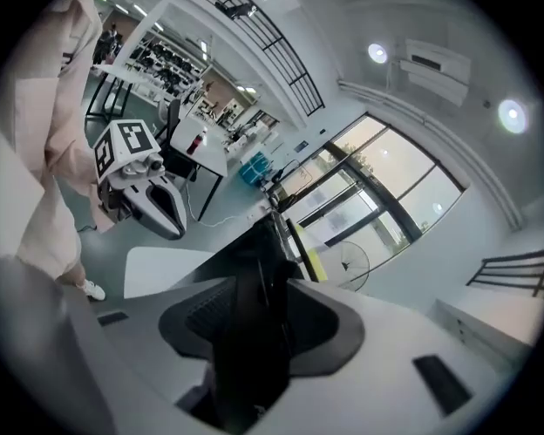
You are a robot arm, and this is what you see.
Input: Is the spot at 219,244 less than 78 cm away from where the picture was taken? Yes or no?
Output: No.
Input: Please report the distance between the lens and the spot at 202,217.
Output: 176 cm.
Input: Could you estimate how far the spot at 250,201 is from the camera?
Output: 332 cm.
Input: Range to the spot at 359,170?
Output: 302 cm.
Input: Could you check which is nearer to the camera, the spot at 215,207 or the spot at 354,230?
Output: The spot at 215,207.
Input: Estimate the camera's range to the spot at 261,139.
Output: 454 cm.
